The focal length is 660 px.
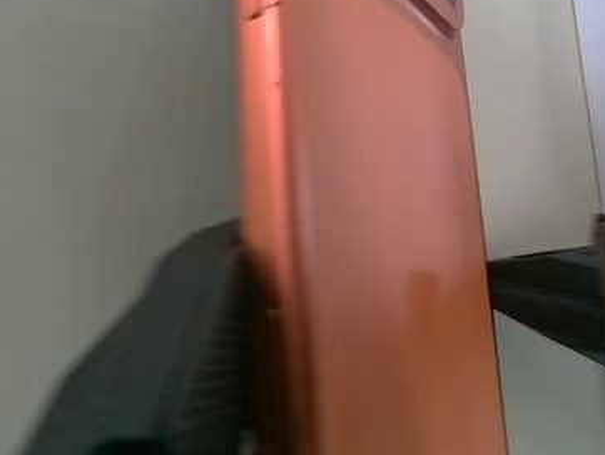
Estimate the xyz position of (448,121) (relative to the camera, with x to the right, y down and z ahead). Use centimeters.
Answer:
(3.2, -2.3, 14.2)

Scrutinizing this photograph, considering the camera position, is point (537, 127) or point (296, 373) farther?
point (537, 127)

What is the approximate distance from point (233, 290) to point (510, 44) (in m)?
0.143

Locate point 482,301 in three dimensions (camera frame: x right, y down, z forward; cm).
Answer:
(3.8, 1.6, 13.8)

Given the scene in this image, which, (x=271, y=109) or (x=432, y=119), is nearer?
(x=271, y=109)

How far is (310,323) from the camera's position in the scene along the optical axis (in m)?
0.082

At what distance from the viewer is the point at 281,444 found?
8.0 centimetres

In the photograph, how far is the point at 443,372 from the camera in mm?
120

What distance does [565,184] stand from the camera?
0.190 meters

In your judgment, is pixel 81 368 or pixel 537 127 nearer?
pixel 81 368

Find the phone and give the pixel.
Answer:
(373, 260)

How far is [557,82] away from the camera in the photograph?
0.644ft

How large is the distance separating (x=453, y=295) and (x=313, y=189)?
5.5 centimetres

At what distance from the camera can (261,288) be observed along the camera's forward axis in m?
0.084

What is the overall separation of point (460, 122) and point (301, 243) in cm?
7.7

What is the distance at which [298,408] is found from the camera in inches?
3.16

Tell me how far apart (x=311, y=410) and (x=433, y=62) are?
0.086 metres

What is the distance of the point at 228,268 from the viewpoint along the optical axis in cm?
7.8
